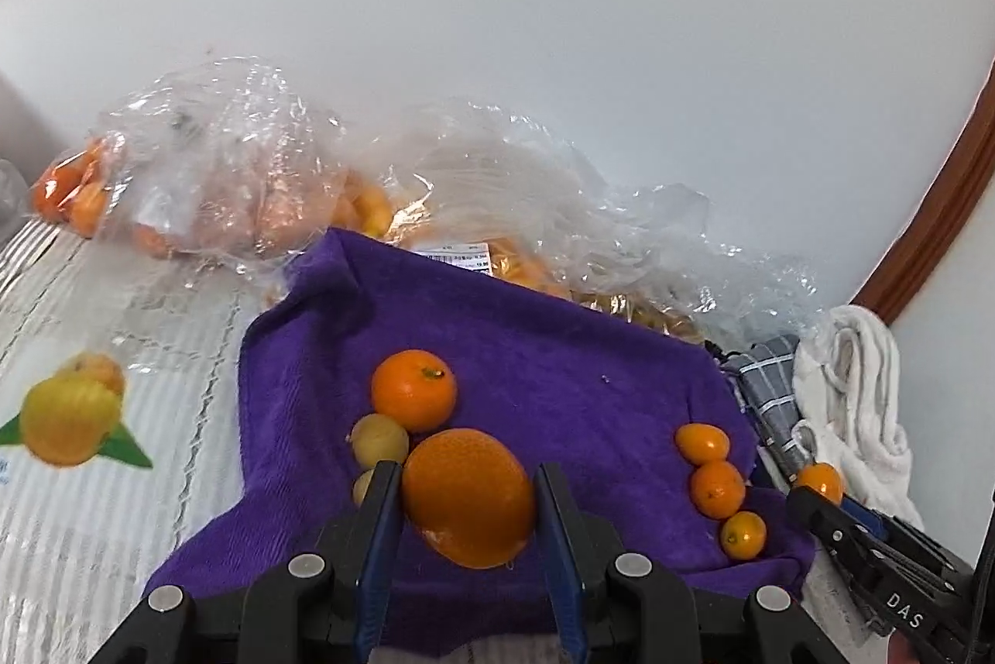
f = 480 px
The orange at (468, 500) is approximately 1.4 in in width.
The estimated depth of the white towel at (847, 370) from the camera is 14.9 in.
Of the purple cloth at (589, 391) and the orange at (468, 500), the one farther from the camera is the purple cloth.
